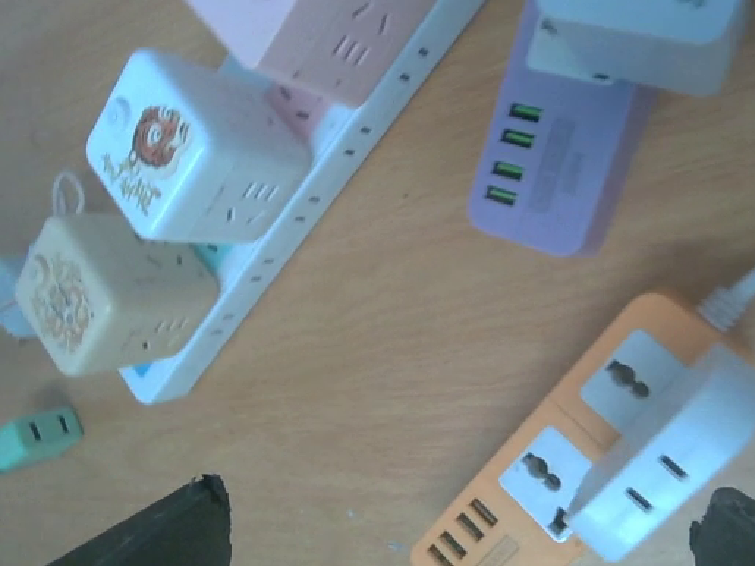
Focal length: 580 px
<question>Which side of the photo, bottom or top, should a crop start from so that the orange power strip disappears before the white plug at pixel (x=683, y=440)?</question>
<answer>bottom</answer>
<question>Moving at the same steady speed straight from the camera, which could the gripper reach first, the white plug or the orange power strip?</question>
<answer>the white plug</answer>
<question>If this photo were printed on clear film and viewed from the back, would the white plug be on the left or right of the orange power strip?</question>
<answer>left</answer>
<question>From the viewpoint of someone facing the lens, which side is the white plug on when compared to the orange power strip, left or right?</question>
<answer>left</answer>
<question>Towing the white plug and the orange power strip away from the lens together, is the orange power strip the trailing one?</question>
<answer>no</answer>
